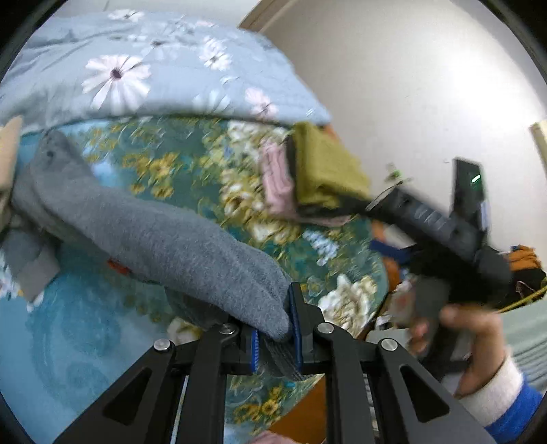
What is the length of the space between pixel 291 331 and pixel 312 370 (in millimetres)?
24

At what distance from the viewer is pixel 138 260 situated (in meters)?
0.091

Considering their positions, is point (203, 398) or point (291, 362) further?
point (291, 362)

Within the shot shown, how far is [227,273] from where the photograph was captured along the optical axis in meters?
0.090

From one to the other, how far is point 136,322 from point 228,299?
25.5 cm

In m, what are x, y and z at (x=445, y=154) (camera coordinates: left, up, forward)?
(-0.856, 0.371, 0.721)

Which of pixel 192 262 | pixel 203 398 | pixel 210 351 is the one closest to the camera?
pixel 203 398

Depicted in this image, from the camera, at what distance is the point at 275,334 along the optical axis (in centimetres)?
8.5

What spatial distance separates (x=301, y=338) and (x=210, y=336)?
36 mm

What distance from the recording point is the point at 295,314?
0.091 metres

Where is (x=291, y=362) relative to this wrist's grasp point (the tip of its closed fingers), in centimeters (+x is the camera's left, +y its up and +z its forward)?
(-1.0, -3.1, -4.0)

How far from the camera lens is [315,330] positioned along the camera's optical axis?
0.250 ft

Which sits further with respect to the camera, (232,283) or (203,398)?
(232,283)

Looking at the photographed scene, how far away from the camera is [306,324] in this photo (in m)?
0.083

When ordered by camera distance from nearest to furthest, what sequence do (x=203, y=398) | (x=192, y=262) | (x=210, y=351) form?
(x=203, y=398), (x=210, y=351), (x=192, y=262)

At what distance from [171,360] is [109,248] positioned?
0.247 feet

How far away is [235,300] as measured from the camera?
86 mm

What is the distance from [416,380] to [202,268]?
3.79 inches

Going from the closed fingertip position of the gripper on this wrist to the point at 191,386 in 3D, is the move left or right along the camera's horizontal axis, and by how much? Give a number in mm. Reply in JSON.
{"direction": "left", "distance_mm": 24}

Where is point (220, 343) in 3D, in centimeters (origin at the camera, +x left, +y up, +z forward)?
(1.9, -4.2, 6.9)

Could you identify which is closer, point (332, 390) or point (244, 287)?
point (332, 390)

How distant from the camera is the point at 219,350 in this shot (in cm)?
6.5

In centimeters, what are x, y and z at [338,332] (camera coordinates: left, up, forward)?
(-2.7, -4.1, 7.4)

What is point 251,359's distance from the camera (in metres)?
0.066

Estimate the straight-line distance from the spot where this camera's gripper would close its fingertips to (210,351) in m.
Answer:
0.071
